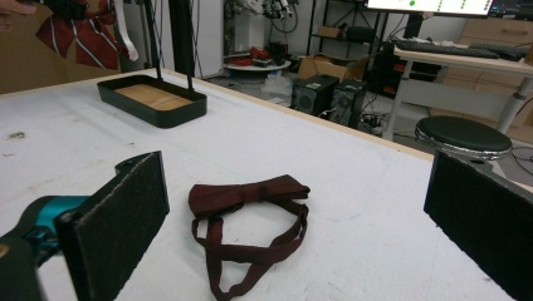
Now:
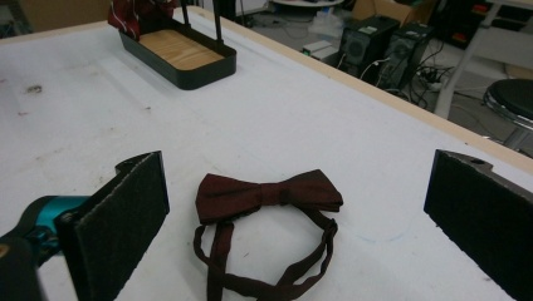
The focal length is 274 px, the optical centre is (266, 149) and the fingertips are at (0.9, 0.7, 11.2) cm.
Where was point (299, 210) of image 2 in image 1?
[275, 205]
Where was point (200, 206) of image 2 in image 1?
[194, 204]
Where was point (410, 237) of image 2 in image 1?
[366, 214]
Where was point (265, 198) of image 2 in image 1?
[247, 194]
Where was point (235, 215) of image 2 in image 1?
[224, 209]
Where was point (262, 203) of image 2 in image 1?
[244, 200]
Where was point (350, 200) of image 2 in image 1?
[315, 194]
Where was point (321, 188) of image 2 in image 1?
[291, 184]
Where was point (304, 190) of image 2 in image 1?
[278, 185]
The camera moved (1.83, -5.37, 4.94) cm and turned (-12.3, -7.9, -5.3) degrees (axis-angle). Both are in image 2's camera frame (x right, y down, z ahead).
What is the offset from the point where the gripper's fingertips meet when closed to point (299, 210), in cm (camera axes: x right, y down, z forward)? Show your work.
Same point in image 1: (275, 205)
Lens distortion: small
Corrected for the turn = (275, 205) rotated by (12.3, 7.9, 5.3) degrees = (310, 148)
Disparity in y = 148 − 210 = -62 px
Pixels from centre = 148 − 149 = -1 px
Depth = (focal length × move down − pixels from centre × move ahead) ÷ disparity = (274 × (-5.37) − (-1) × 4.94) ÷ (-62) = (-1471.38 − (-4.94)) ÷ (-62) = -1466.44 ÷ (-62) = 23.7 cm
Right of the camera = (x − centre x) × depth ÷ focal length = (299 − 266) × 23.7 ÷ 274 = 2.9 cm
Down from the camera = (y − centre y) × depth ÷ focal length = (210 − 149) × 23.7 ÷ 274 = 5.3 cm
From the fingertips = (right, down, depth) − fingertips = (2.9, 5.3, 23.7) − (0.9, 0.7, 11.2) = (2.0, 4.6, 12.5) cm
Between the fingers? no
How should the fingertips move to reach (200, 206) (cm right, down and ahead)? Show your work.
Same point in image 1: (194, 204)
Lens distortion: small
Corrected for the turn = (194, 204) rotated by (12.3, 7.9, 5.3) degrees = (232, 139)
Disparity in y = 139 − 206 = -67 px
Pixels from centre = 139 − 149 = -10 px
Depth = (focal length × move down − pixels from centre × move ahead) ÷ disparity = (274 × (-5.37) − (-10) × 4.94) ÷ (-67) = (-1471.38 − (-49.4)) ÷ (-67) = -1421.98 ÷ (-67) = 21.2 cm
Right of the camera = (x − centre x) × depth ÷ focal length = (200 − 266) × 21.2 ÷ 274 = -5.1 cm
Down from the camera = (y − centre y) × depth ÷ focal length = (206 − 149) × 21.2 ÷ 274 = 4.4 cm
From the fingertips = (right, down, depth) − fingertips = (-5.1, 4.4, 21.2) − (0.9, 0.7, 11.2) = (-6.0, 3.7, 10.0) cm
Between the fingers? no
